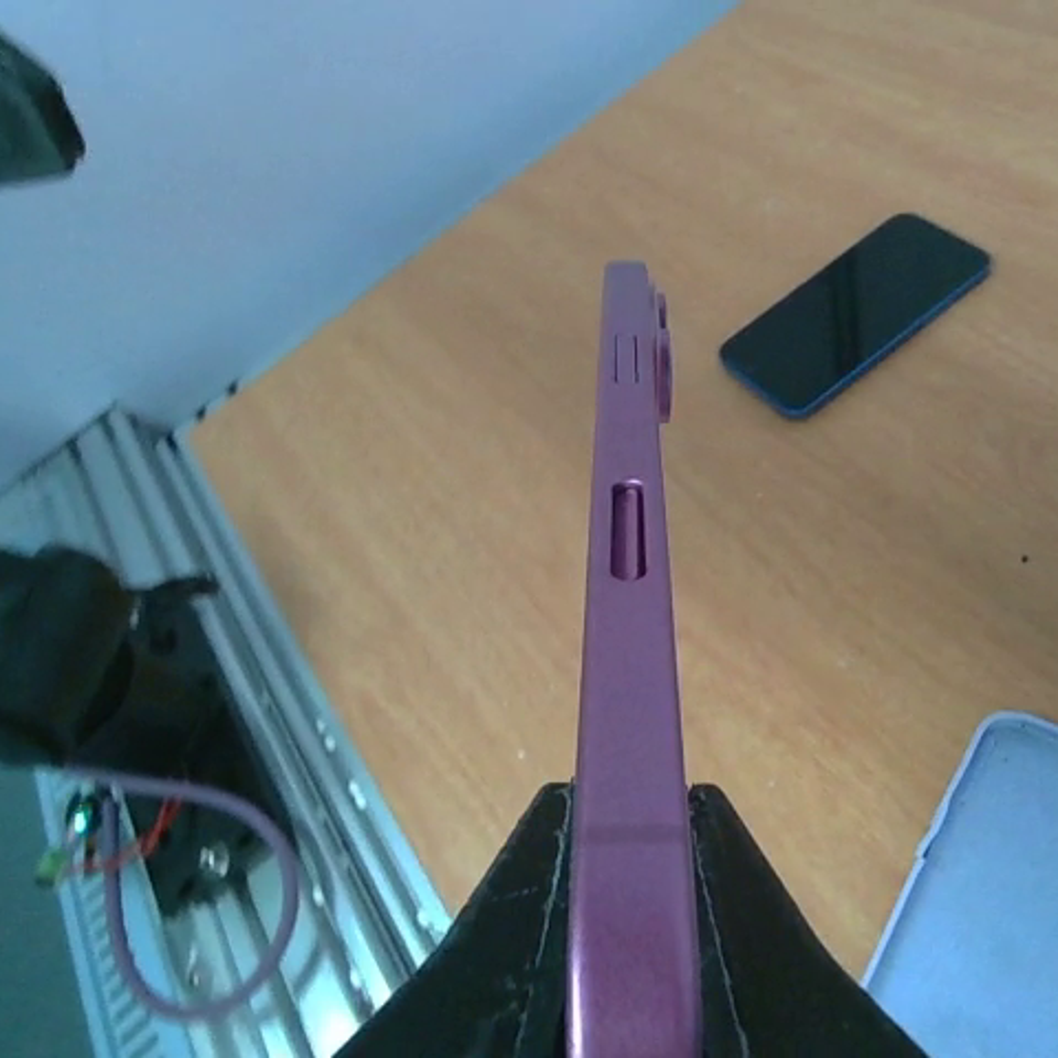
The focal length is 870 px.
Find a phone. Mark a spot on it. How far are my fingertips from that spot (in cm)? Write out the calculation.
Where the fingertips would meet: pixel (629, 830), depth: about 9.5 cm
Phone: pixel (854, 314), depth: about 47.1 cm
Ahead = object depth - fingertip depth = 47.1 - 9.5 = 37.6 cm
Right of the fingertips: about 12.5 cm
Down from the fingertips: about -14.7 cm
Straight-line distance = sqrt(ahead^2 + right^2 + down^2) = sqrt(37.6^2 + 12.5^2 + (-14.7)^2) = 42.3 cm
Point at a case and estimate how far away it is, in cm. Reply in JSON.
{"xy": [1023, 924], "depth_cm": 30.4}
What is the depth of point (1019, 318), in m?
0.445
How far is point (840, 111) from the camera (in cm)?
57.9
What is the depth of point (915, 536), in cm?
39.9
